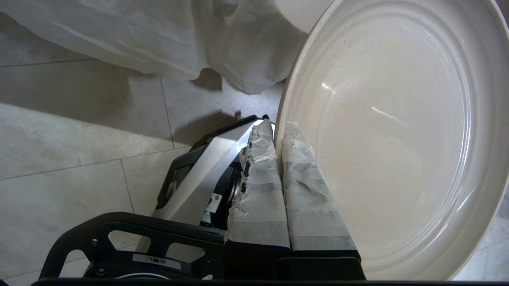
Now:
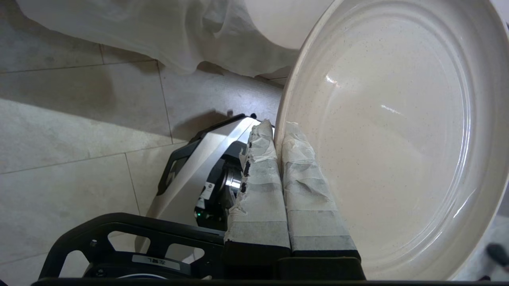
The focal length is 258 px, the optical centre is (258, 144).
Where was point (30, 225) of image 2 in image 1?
[12, 242]
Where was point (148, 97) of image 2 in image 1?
[146, 96]
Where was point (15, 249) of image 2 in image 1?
out of view
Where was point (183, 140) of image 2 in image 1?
[185, 144]
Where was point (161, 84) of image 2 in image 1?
[161, 82]
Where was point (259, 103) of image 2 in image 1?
[270, 103]
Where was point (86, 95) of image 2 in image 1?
[76, 94]
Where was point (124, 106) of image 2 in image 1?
[119, 107]
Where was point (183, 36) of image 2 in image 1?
[187, 22]
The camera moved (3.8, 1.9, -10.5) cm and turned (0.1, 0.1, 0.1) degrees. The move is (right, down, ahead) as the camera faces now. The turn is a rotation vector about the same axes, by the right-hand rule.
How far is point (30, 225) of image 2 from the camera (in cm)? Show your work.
Same point in image 1: (12, 242)
Lens distortion: too large to triangulate
Depth ~ 87.0 cm
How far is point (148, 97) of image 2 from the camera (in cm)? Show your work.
Same point in image 1: (146, 96)
Lens distortion: small
Without the rotation = (146, 96) rotated by (-0.1, -0.1, -0.1) degrees = (145, 97)
Shift in x = 145 - 148 = -3 px, too small to triangulate
Depth ~ 95.7 cm
